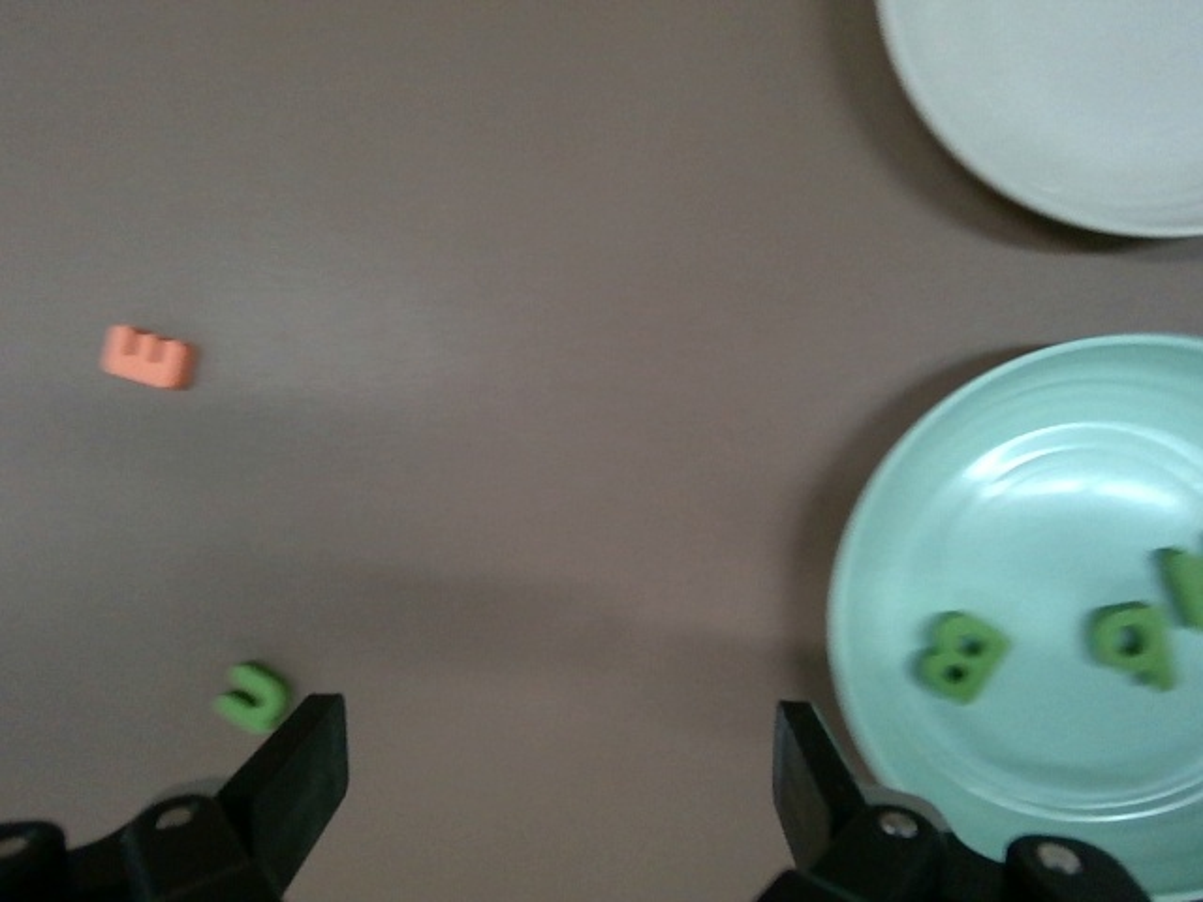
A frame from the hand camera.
Query: Calculate the distance from the cream plate located at [1051, 113] to the loose green letter located at [275, 699]. In centimeters, please. Round it.
Result: 38 cm
Query: Give the true size of the orange letter located at [147, 356] along its longest axis. In centimeters, please. Round it.
Result: 4 cm
Query: I'm about to grab the orange letter located at [147, 356]. How wide is it? In centimeters, please. Round it.
Result: 2 cm
Query: distance from the pale green plate located at [1051, 508] to the orange letter located at [147, 356]? In centimeters, please. Round it.
Result: 36 cm
Query: I'd like the distance from the camera to the orange letter located at [147, 356]. In centimeters, please. Round it.
Result: 30 cm
